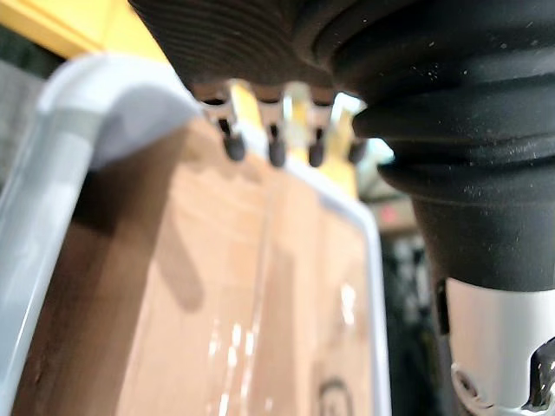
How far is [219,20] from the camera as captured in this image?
0.072m

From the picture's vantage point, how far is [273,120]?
0.127 m

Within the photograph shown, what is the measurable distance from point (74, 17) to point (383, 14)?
523 mm

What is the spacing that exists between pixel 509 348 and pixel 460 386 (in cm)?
2.4

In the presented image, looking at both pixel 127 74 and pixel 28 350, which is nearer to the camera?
pixel 28 350

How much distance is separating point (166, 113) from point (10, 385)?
163 mm

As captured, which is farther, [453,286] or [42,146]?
[42,146]

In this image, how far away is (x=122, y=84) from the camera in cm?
14.9

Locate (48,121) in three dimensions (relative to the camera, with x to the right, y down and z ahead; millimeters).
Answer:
(-104, -41, 114)

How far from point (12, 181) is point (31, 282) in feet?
0.141

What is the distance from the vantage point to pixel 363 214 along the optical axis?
40.5cm

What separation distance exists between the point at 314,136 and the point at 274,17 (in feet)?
0.245

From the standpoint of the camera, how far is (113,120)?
0.532ft

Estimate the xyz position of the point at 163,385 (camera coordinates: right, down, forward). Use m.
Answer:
(-0.056, 0.078, 0.121)

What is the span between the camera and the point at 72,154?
11.5cm

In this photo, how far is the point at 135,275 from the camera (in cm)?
13.1

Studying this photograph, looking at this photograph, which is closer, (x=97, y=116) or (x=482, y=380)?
(x=482, y=380)

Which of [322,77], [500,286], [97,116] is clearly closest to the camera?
[500,286]

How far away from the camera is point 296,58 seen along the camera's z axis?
0.082 metres

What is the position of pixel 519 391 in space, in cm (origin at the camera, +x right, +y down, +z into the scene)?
(6.5, 4.9, 7.3)

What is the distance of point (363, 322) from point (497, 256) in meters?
0.314

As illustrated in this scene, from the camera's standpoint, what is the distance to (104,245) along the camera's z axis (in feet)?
0.500

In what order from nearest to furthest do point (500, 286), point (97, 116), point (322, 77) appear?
1. point (500, 286)
2. point (322, 77)
3. point (97, 116)
